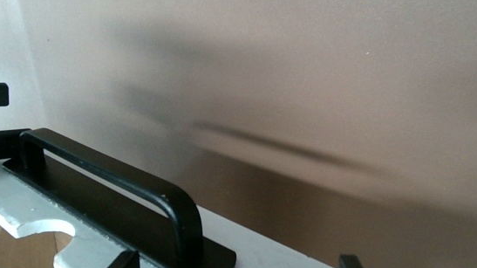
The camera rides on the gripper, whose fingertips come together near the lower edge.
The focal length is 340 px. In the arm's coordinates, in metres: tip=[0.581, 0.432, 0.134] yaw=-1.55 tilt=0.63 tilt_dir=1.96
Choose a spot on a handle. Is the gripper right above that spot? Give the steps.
Handle: pixel (154, 189)
Spot straight below the gripper: (242, 261)
Gap right in the image ≈ -0.042 m
Gap up in the image ≈ 0.033 m
Image right, in the arm's axes = (cos(yaw), sin(yaw)) = (cos(-1.55), sin(-1.55)) = (0.021, -1.000)
Image up, in the arm's axes = (-sin(yaw), cos(yaw)) = (1.000, 0.021)
Move = gap right · image right + gap up · image up = -0.042 · (0.021, -1.000) + 0.033 · (1.000, 0.021) = (0.032, 0.043) m
Target = tip + move = (0.581, 0.432) + (0.032, 0.043) = (0.613, 0.475) m
Distance to move = √(0.032² + 0.043²) = 0.054 m
Lined up (within 0.02 m)? 0.054 ≥ 0.02, so no
